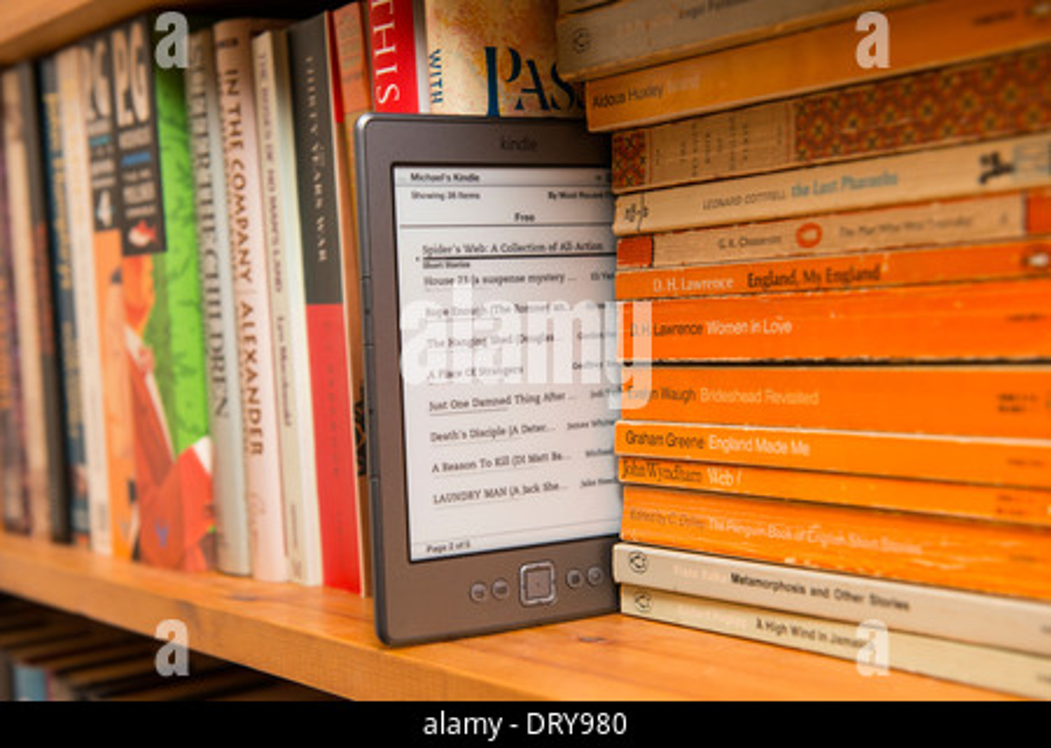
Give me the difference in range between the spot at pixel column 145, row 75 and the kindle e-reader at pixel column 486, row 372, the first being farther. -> 0.114 meters, approximately.
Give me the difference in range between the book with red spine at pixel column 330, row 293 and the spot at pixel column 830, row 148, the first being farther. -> 0.108 meters, approximately.
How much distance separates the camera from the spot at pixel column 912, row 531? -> Roughly 0.490 meters from the viewpoint.
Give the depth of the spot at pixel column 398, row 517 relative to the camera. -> Depth: 0.533 meters.
